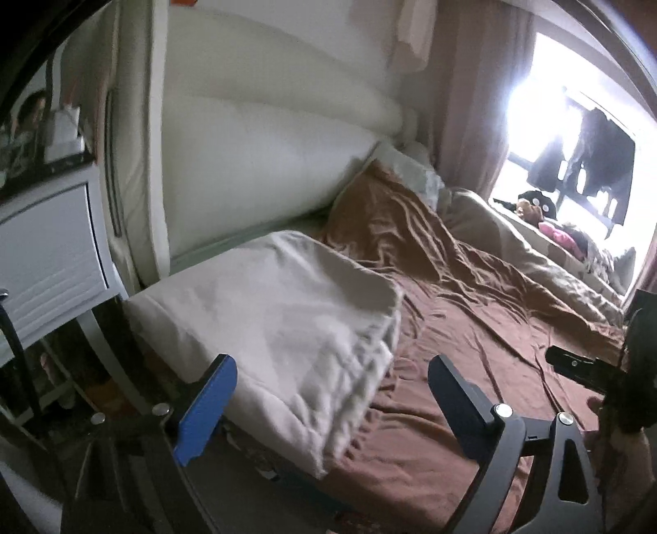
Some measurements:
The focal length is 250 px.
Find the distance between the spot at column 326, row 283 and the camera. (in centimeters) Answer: 40.6 cm
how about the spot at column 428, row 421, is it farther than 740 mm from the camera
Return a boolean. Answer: false
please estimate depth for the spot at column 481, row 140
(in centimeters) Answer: 116.5 cm
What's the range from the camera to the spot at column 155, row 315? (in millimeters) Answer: 248 mm
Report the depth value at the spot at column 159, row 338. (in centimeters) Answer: 23.8 cm
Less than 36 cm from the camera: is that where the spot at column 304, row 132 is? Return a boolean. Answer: false
